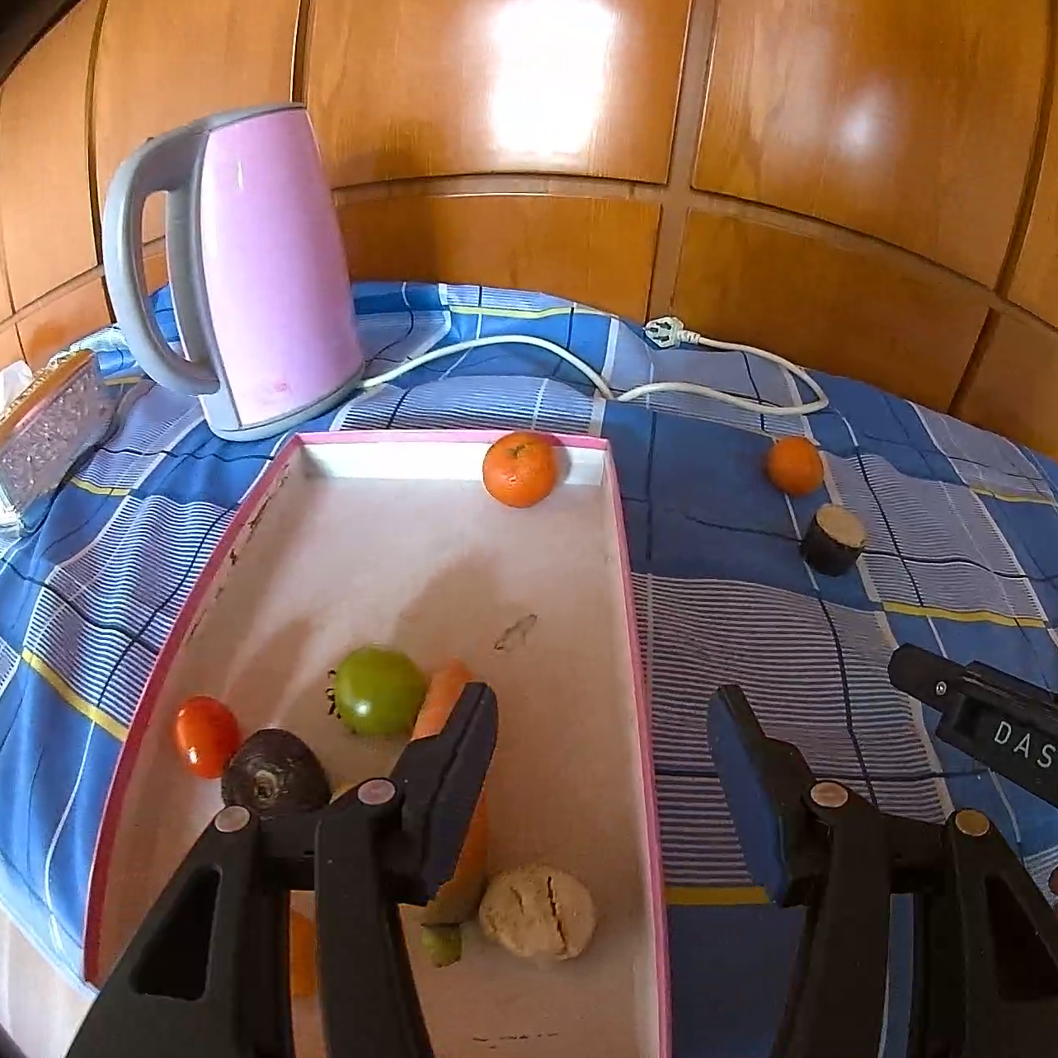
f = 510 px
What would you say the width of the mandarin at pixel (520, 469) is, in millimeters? 37 mm
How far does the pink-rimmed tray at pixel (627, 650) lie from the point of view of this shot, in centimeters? 17.9 cm
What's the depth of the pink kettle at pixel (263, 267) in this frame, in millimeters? 225 mm
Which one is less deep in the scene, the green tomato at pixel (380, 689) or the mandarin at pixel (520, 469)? The green tomato
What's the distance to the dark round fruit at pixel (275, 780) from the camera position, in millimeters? 125 mm
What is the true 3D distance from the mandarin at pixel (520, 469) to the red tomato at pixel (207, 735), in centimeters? 18.2 cm
